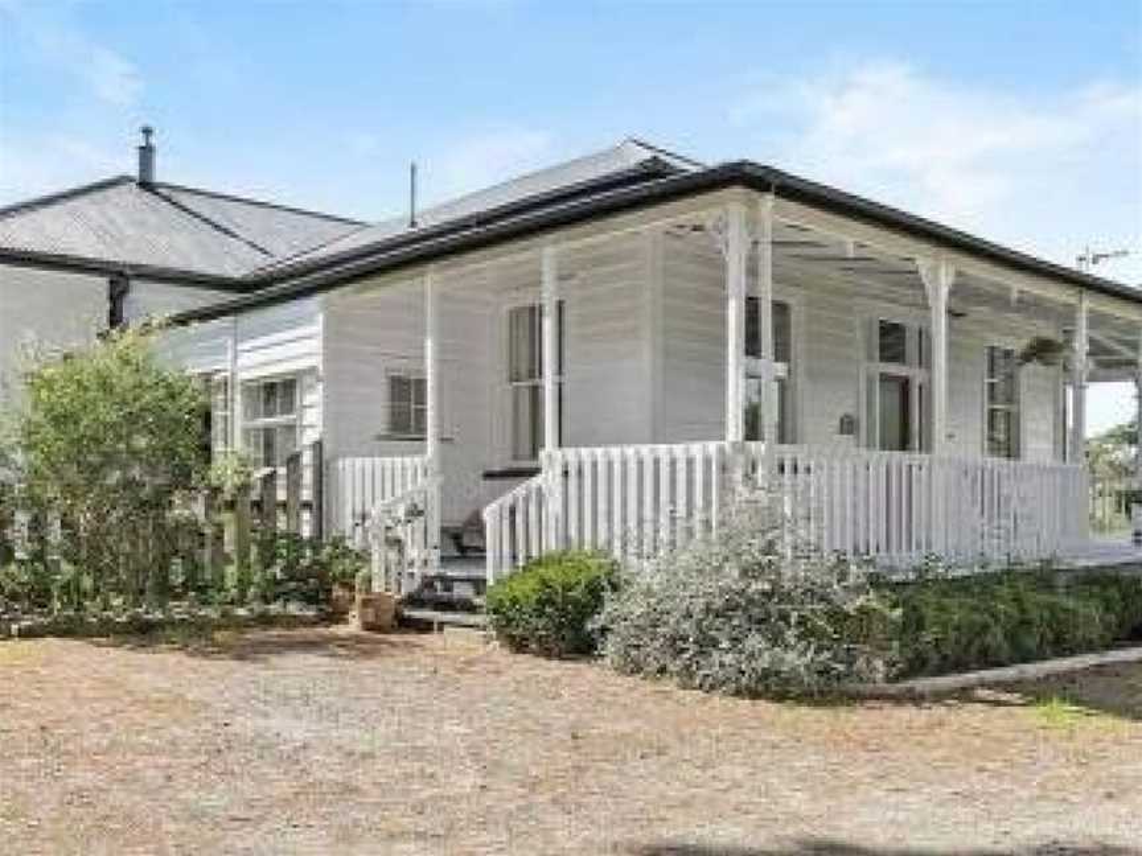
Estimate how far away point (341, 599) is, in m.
13.328
